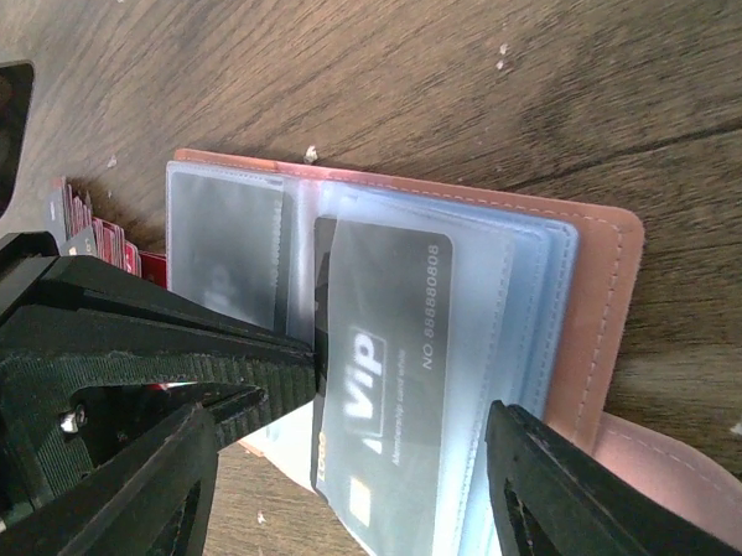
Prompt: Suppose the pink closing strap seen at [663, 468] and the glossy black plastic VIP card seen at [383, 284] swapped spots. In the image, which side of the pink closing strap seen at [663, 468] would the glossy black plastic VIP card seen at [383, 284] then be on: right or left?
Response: right

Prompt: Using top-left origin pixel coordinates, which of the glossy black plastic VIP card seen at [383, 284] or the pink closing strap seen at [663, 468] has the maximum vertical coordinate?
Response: the pink closing strap

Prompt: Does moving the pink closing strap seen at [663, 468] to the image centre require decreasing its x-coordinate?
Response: yes

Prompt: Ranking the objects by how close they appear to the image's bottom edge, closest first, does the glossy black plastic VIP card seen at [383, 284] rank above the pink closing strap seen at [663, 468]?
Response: no

